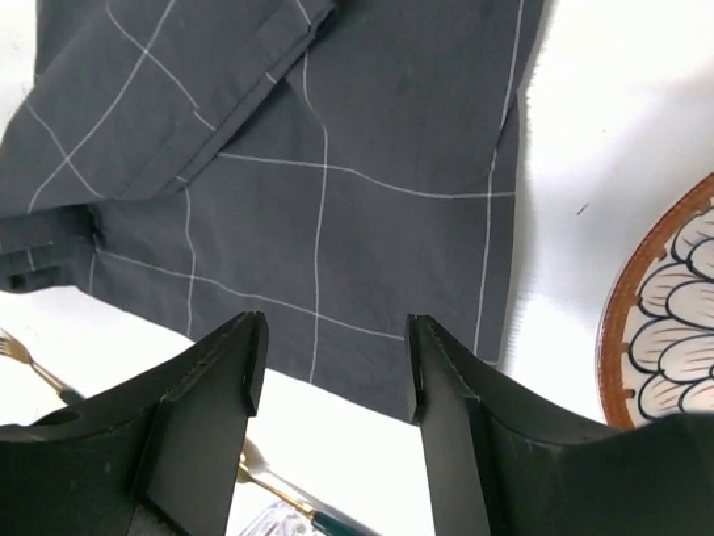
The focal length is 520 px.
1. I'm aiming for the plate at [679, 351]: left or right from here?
right
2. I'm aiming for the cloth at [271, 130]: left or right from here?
left
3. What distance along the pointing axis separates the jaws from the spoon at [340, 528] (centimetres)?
0.5 centimetres
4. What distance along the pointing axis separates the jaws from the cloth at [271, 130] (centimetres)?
14.8 centimetres
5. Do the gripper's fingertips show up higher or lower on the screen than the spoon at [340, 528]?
higher
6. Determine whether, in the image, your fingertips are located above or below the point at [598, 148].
below
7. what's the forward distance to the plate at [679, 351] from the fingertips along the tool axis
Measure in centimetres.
2.7 centimetres
